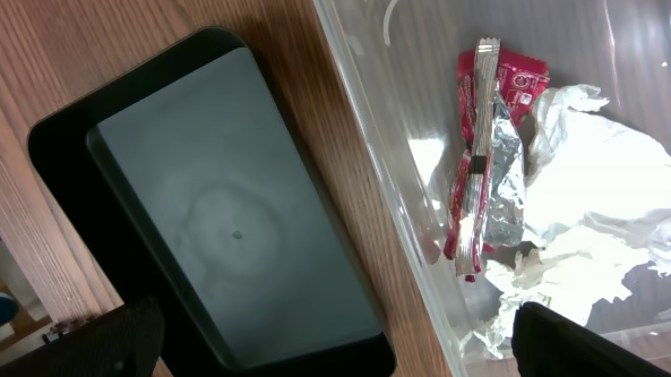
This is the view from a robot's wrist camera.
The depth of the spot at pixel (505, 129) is 192 millimeters.
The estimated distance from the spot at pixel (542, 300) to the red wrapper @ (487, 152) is 129 millimeters.
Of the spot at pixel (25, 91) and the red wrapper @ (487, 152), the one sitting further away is the spot at pixel (25, 91).
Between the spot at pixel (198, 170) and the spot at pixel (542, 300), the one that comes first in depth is the spot at pixel (542, 300).
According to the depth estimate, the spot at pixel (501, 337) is 264 millimeters from the camera.
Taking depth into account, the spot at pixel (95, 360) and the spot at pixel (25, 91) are 319 millimeters apart.
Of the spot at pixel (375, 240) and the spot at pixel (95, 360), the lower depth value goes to the spot at pixel (95, 360).
